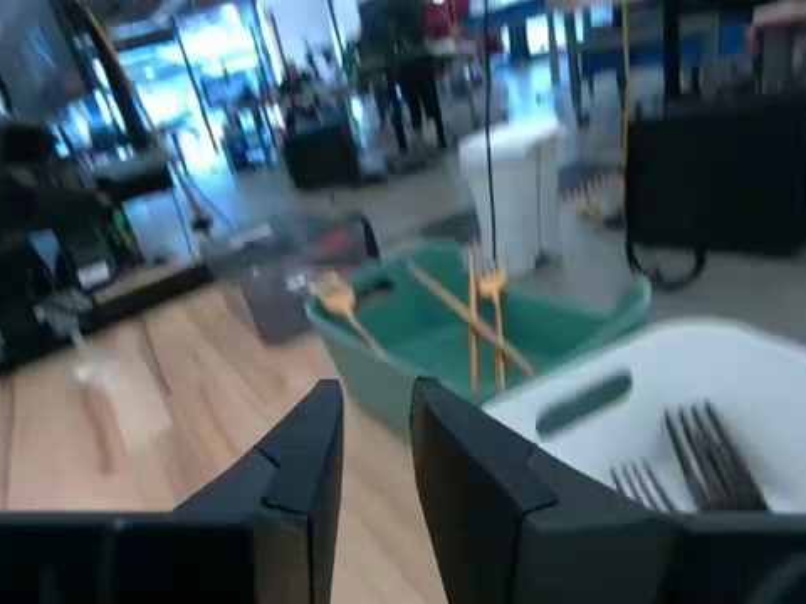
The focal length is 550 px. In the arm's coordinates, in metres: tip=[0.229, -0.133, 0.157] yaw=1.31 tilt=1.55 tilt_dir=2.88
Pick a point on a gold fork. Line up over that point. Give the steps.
Gold fork: pixel (492, 279)
Going straight down, the gripper lands: below the image
Error right in the image ~ 0.093 m
Error up in the image ~ 0.301 m
Image right, in the arm's axes = (cos(yaw), sin(yaw)) = (cos(1.31), sin(1.31)) = (0.258, 0.966)
Image up, in the arm's axes = (-sin(yaw), cos(yaw)) = (-0.966, 0.258)
Move = error right * image right + error up * image up = 0.093 * (0.258, 0.966) + 0.301 * (-0.966, 0.258) = (-0.267, 0.167) m
Target = tip + move = (0.229, -0.133) + (-0.267, 0.167) = (-0.038, 0.034) m
Distance to move = sqrt((-0.267)**2 + 0.167**2) = 0.315 m
Lined up before the move (within 0.02 m)? 0.315 >= 0.02, so no
